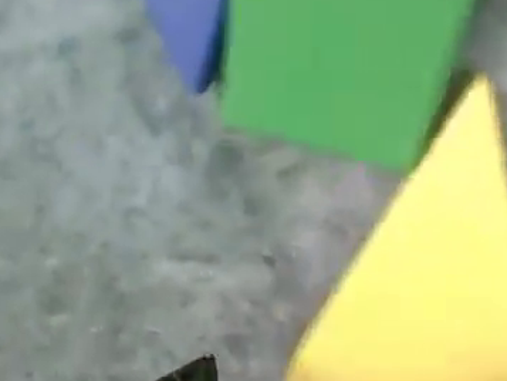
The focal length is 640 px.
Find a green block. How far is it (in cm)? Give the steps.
Location: (347, 22)
Edge pixels: (230, 6), (453, 64)
Size in the image = sqrt((453 - 230)^2 + (64 - 6)^2) = 230 px
True size: about 3.6 cm
Distance = focal length * true size / size in the image = 640 * 3.6 / 230 = 10.0 cm
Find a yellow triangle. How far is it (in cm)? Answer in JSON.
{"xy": [422, 341], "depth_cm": 12.5}
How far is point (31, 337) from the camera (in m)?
0.156
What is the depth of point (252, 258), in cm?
13.4
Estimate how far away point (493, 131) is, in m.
0.107
